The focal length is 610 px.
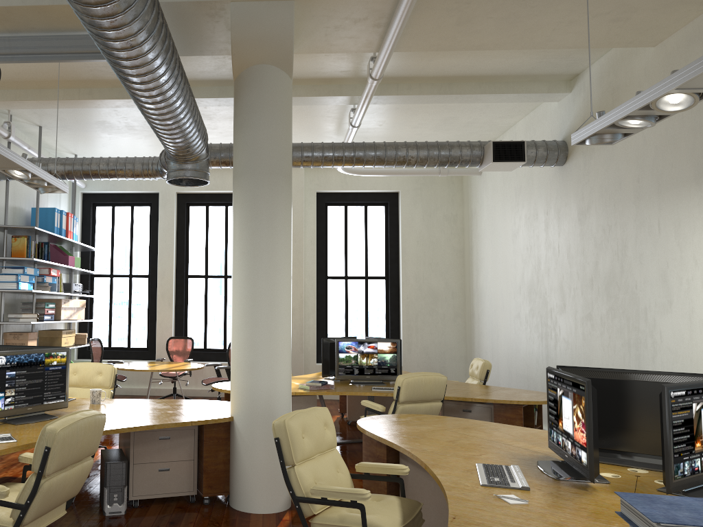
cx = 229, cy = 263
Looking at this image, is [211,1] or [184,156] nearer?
[211,1]

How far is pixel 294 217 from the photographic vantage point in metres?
11.5

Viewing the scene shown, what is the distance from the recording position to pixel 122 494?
484cm

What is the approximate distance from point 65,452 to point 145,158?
5790 millimetres

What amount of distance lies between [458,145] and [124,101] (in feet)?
13.9

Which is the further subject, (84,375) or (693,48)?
(84,375)

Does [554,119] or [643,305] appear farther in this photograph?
[554,119]

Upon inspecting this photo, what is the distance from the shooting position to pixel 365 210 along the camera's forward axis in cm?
1194

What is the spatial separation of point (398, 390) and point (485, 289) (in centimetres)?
509

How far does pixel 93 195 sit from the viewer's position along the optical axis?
12229 mm

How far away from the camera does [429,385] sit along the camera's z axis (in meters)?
6.11

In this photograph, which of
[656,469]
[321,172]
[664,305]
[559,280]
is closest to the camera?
[656,469]

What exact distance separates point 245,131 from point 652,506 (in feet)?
12.8

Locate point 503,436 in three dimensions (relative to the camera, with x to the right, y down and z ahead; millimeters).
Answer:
(1966, 1245, 4372)

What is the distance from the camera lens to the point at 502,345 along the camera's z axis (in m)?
9.47

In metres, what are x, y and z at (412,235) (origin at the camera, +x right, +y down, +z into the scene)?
(3.47, -0.53, 11.53)

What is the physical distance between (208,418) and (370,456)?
132 centimetres

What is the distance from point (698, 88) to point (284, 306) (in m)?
3.05

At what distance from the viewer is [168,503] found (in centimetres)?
512

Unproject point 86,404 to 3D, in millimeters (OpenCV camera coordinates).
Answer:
(-1327, 1309, 5649)

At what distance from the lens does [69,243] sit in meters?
10.5

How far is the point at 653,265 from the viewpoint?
572 cm

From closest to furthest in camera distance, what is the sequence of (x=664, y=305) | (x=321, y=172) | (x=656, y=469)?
1. (x=656, y=469)
2. (x=664, y=305)
3. (x=321, y=172)
